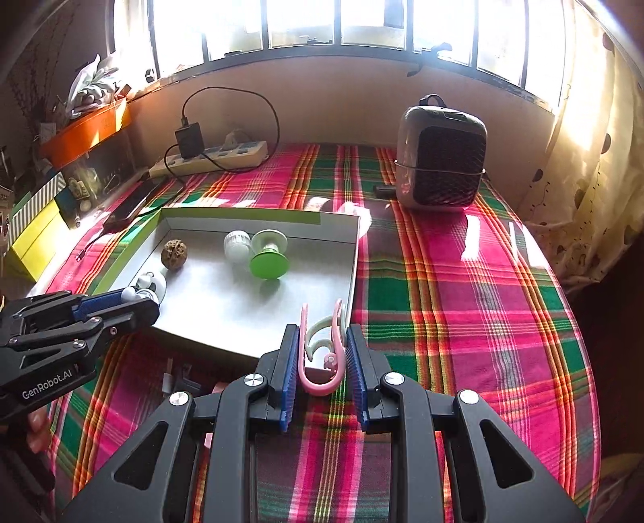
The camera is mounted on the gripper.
The pink U-shaped clip at <323, 388> and the spot at pixel <147, 399>: which is further from the camera? Answer: The spot at pixel <147, 399> is more distant.
What is the distance between the pink U-shaped clip at <323, 388> and the spot at pixel <443, 117>, measured point to point (cm)? Answer: My estimate is 27.1 cm.
What distance is the spot at pixel <448, 149> from the camera at (cm)? Answer: 22.2 cm from the camera.
How far apart, point to point, are the spot at pixel <391, 330> and the spot at pixel <147, 399> (cm)? Answer: It comes to 20.3 cm.
Can you estimate how far the spot at pixel <358, 431> is from the spot at pixel <448, 149> (cm)? Answer: My estimate is 27.7 cm.
What is the distance between the camera and the spot at pixel <391, 397> (cm)? Answer: Approximately 7.3 cm.
Which is further off, the spot at pixel <358, 431> or the spot at pixel <391, 330>? Answer: The spot at pixel <391, 330> lies farther out.
